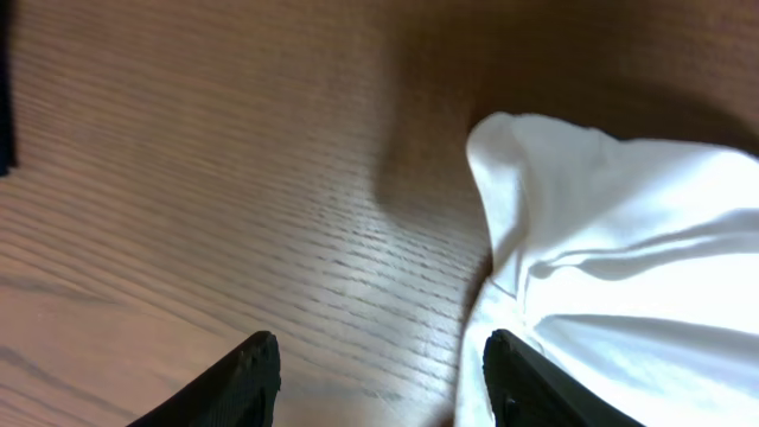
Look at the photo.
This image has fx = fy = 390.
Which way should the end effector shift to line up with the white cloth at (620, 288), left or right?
right

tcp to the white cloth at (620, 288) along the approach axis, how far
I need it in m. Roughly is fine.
0.04

